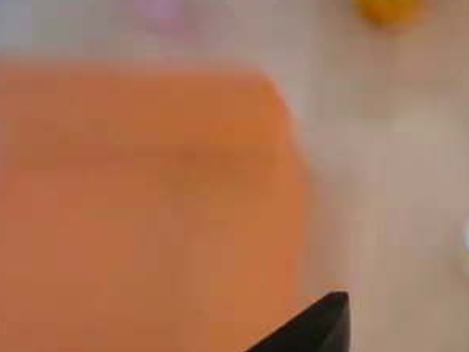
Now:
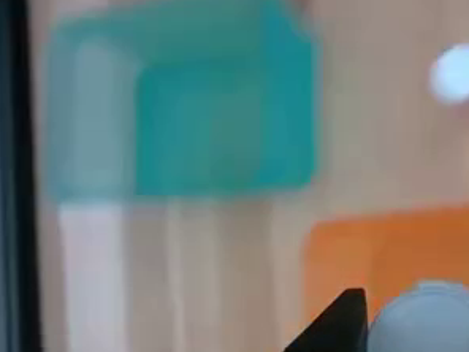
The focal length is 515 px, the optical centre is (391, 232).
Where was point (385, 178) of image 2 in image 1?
[28, 67]
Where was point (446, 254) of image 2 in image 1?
[70, 165]
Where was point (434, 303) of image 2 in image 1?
moved
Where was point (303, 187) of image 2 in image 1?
out of view
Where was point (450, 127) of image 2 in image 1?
[118, 29]
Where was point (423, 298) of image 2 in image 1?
moved
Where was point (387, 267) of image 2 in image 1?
out of view
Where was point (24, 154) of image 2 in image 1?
out of view
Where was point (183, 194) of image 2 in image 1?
out of view
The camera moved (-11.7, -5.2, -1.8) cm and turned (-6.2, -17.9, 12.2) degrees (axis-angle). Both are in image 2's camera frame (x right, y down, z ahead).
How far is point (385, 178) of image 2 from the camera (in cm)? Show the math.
In image 1: (28, 67)
Lens distortion: too large to triangulate
Depth: about 32.9 cm
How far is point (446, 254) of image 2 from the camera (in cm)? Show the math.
In image 1: (70, 165)
Lens distortion: small
Without the rotation = (70, 165) rotated by (6.2, 17.9, -12.2) degrees = (248, 166)
Shift in x = 248 - 446 = -198 px
Pixels from centre = 248 - 391 = -143 px
Depth = (focal length * move right - pixels from centre * move ahead) / shift = (515 * (-11.7) - (-143) * (-1.8)) / (-198) = (-6025.5 - 257.4) / (-198) = -6282.9 / (-198) = 31.7 cm
